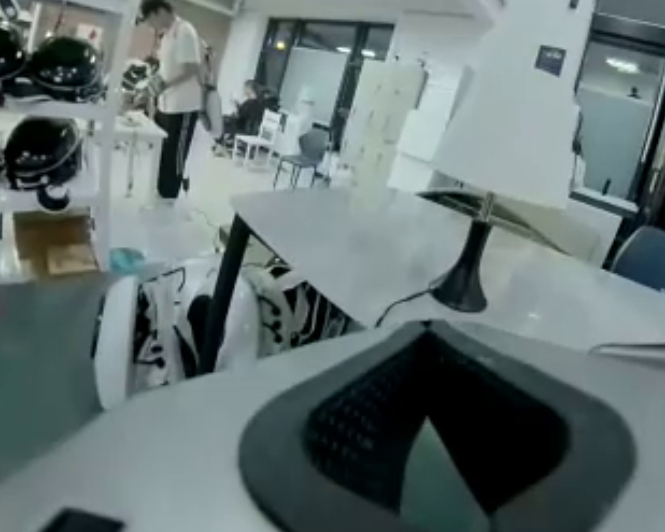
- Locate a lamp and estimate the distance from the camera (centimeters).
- column 508, row 130, 33cm
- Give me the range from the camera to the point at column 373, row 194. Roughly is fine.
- 99cm
